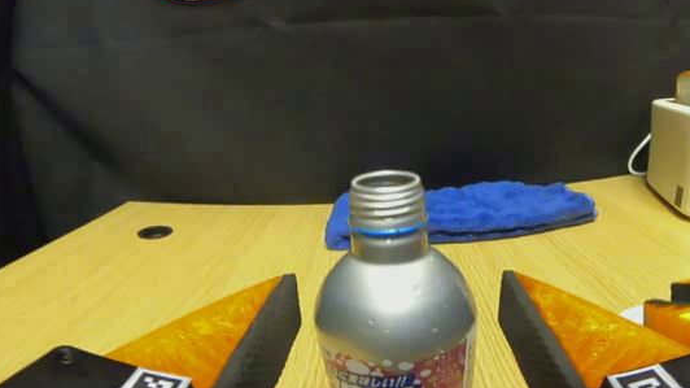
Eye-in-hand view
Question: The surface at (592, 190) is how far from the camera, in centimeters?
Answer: 55.3cm.

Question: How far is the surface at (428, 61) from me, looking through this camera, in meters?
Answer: 0.523m.

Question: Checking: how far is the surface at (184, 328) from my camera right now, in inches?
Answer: 4.6in.

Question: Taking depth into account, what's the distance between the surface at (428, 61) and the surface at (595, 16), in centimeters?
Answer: 25.7cm.

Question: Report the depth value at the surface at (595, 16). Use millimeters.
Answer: 448mm.

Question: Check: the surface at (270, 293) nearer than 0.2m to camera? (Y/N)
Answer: Y.

